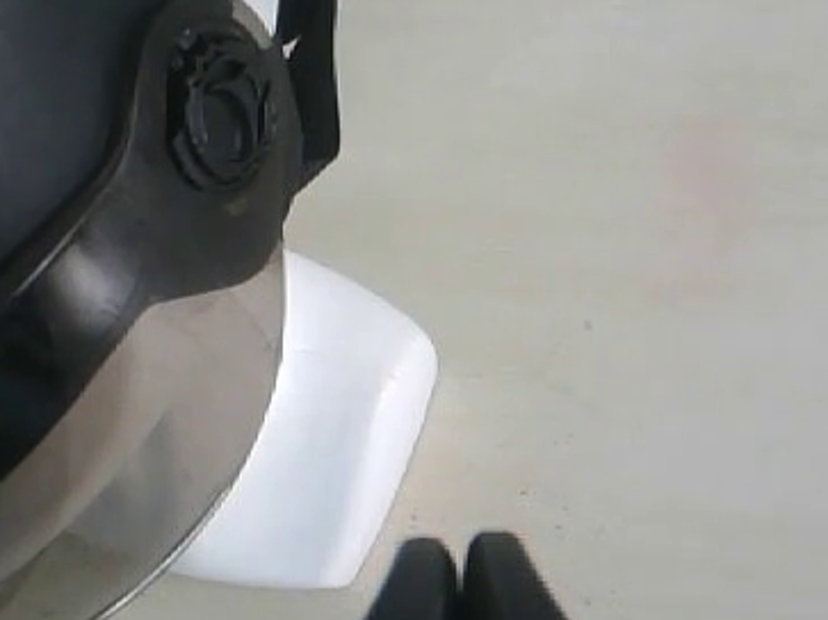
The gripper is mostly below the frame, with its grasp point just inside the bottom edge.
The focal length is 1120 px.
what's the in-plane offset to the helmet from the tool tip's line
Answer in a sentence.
The lateral and vertical move bringing the gripper in line with the helmet is 7.2 cm left and 4.2 cm up.

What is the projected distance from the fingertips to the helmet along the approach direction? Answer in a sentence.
The forward distance from the fingertips along the gripper's pointing direction to the helmet is 9.8 cm.

